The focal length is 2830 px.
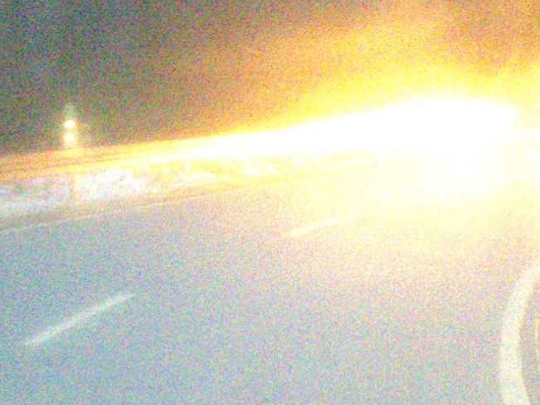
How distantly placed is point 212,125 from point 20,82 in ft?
21.7

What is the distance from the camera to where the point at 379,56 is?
6099 centimetres

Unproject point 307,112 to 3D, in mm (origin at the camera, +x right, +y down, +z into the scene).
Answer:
(768, -1825, 58073)

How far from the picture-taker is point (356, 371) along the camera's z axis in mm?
15564

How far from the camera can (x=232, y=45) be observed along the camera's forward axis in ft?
187

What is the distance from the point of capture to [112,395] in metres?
14.0

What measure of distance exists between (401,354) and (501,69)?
2194 inches

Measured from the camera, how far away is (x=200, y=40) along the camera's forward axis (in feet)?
176

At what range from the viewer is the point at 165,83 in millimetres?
50739

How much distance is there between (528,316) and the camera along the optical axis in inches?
760

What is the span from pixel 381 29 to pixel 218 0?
558 centimetres

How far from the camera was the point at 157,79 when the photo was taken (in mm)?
50679

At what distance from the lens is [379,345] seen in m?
17.5

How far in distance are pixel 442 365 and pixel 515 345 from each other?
54.7 inches

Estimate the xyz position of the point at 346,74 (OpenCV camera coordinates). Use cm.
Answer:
(163, -271, 6043)

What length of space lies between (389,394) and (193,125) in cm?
3625

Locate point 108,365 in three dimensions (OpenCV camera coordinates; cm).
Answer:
(-91, 92, 1607)
